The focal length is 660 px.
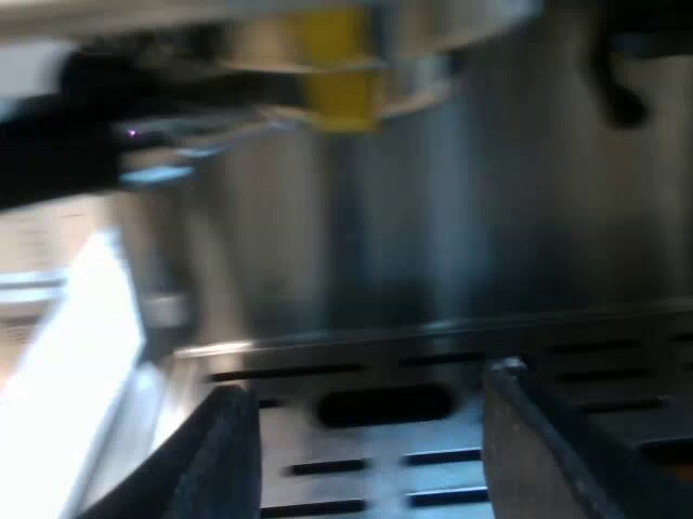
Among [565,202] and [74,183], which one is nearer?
[74,183]

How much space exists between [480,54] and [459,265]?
0.09 meters

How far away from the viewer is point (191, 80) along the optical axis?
0.16 m

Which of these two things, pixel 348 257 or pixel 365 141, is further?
pixel 348 257

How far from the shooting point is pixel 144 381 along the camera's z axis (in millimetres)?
287

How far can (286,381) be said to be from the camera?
271 mm

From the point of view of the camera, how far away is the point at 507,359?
0.888ft

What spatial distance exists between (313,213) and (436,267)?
0.184ft

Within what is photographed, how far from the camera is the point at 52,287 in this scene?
336 mm

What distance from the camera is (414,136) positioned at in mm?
236

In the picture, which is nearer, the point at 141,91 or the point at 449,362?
the point at 141,91

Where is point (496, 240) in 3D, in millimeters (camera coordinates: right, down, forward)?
(56, -12, 263)

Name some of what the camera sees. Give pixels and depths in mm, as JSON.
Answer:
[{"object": "blurred dark bar", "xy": [65, 141], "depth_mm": 148}, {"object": "slotted drip tray", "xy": [541, 357], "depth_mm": 269}]

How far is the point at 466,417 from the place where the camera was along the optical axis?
0.814 feet

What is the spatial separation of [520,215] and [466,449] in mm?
91

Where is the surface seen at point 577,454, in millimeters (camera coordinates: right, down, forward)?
(27, 23, 82)

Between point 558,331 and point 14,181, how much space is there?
0.699ft

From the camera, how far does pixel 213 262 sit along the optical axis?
26.4 cm
